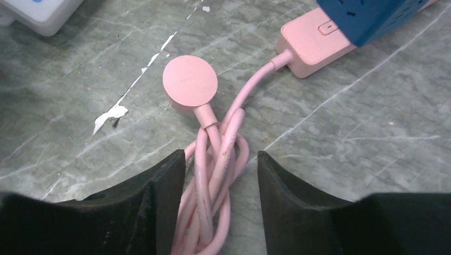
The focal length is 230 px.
To push the white power strip at x=42, y=14 closer to the blue plug at x=367, y=18, which way in the camera image should the gripper shove it, left or right? -> Right.
Would it be a mistake to describe the blue plug at x=367, y=18 as being to the left of the white power strip at x=42, y=14 in this photo? -> Yes.
